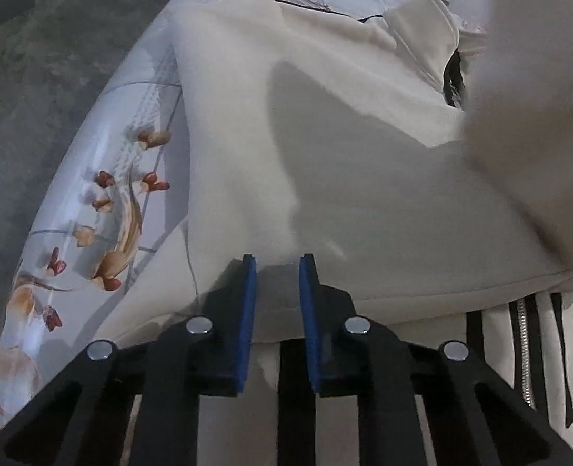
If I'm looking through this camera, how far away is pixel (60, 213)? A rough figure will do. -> 122 mm
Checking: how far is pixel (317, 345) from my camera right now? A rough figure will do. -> 78 mm
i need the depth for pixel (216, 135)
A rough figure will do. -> 138 mm
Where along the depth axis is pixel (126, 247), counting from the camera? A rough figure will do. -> 123 mm
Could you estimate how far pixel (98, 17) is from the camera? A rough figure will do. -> 782 mm
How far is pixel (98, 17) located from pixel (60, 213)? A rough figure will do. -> 1113 mm
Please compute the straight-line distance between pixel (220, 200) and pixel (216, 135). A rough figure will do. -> 32 mm
